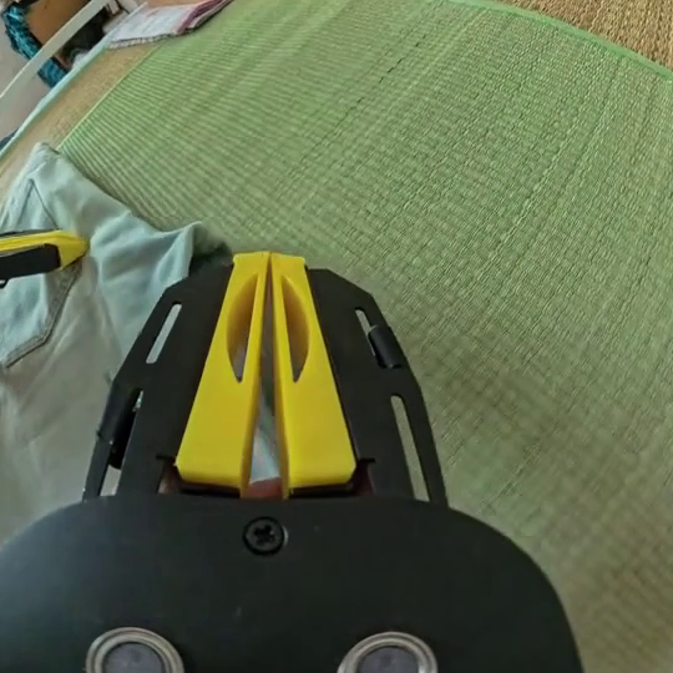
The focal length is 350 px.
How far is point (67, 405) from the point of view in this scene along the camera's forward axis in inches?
9.71

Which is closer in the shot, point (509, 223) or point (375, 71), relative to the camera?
point (509, 223)

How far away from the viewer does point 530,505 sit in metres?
0.171

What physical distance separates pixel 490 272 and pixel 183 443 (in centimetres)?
19.5

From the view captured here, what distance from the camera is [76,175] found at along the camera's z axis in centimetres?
28.4

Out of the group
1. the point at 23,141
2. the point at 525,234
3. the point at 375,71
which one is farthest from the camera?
the point at 23,141

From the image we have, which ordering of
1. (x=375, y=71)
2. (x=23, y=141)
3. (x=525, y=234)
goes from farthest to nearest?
(x=23, y=141) > (x=375, y=71) > (x=525, y=234)

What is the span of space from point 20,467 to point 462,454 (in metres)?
0.367

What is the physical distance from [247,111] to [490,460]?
0.355 meters

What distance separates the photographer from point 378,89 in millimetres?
257

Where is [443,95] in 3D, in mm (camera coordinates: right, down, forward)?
(96, -188, 236)

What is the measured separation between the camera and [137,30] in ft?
1.407

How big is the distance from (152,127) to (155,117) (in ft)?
0.068

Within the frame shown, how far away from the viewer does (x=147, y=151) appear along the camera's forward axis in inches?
12.82

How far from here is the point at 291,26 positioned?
1.026 ft

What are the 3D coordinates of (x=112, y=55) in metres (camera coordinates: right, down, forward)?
(-0.451, -0.576, 0.465)

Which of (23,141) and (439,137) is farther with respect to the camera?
(23,141)

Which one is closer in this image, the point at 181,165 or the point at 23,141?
the point at 181,165

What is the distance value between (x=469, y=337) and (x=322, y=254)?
0.361 ft

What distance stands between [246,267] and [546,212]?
0.658ft

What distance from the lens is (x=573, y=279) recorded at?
7.44 inches

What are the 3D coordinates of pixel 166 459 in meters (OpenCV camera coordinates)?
(-0.032, 0.025, 0.062)

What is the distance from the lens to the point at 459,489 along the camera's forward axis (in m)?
0.182
